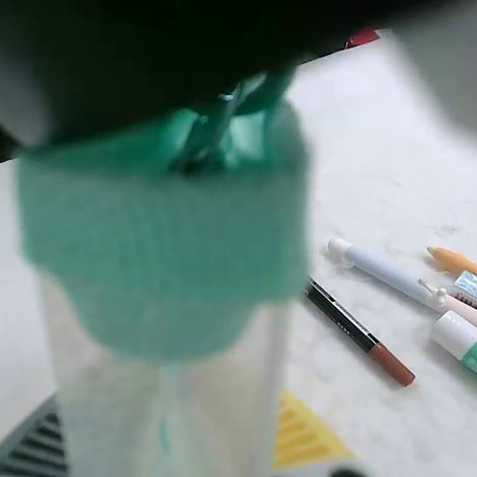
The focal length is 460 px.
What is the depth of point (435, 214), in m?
0.292
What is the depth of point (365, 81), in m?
0.375
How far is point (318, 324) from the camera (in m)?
0.257
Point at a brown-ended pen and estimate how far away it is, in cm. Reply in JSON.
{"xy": [315, 293], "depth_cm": 26.7}
